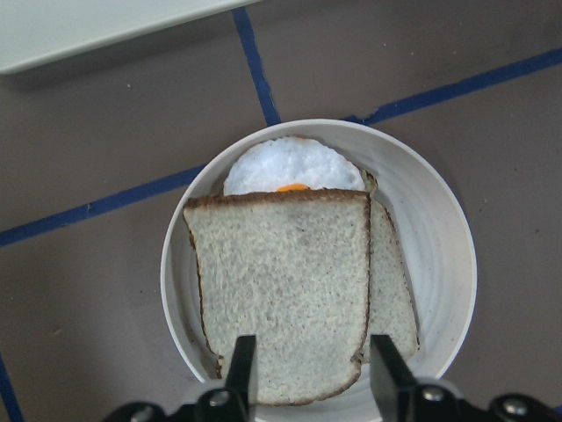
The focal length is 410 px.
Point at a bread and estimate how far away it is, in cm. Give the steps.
Pixel: (284, 255)
Edge pixels: (201, 301), (368, 294)
Apparent span = √((368 - 201)² + (301 - 294)²) = 167 px
Physical span ≈ 10.2 cm
Distance = focal length × physical span / apparent span = 410 × 10.2 / 167 = 25.0 cm
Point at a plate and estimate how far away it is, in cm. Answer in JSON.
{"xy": [432, 226], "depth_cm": 27.1}
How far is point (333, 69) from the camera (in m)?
0.279
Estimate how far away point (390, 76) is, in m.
0.279
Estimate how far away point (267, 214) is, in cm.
23.6
